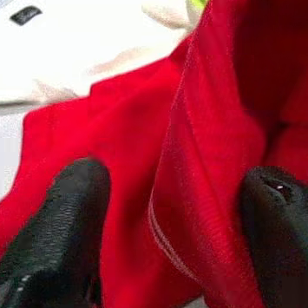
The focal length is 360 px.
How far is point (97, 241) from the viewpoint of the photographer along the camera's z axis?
82mm

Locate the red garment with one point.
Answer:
(213,126)

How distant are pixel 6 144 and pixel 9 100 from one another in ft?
0.13

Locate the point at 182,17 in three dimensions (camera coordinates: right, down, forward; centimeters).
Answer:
(2.0, -9.8, 25.2)

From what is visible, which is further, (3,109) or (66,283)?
(3,109)

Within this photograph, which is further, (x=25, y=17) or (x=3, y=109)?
(x=25, y=17)

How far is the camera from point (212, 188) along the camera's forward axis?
0.299ft

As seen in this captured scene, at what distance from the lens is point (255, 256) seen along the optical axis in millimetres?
85

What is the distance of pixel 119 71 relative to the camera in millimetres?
243

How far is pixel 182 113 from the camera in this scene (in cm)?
9.8

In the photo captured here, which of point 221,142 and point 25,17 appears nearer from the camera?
point 221,142

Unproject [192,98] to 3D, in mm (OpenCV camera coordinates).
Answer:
(10, -15, 98)

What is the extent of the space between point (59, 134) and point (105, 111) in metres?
0.04

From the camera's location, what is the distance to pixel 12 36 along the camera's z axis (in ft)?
0.94

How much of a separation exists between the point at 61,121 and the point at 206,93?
0.14 m

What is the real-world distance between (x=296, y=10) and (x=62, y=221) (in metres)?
0.08

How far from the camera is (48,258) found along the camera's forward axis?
5.9 centimetres

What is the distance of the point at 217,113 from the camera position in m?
0.10
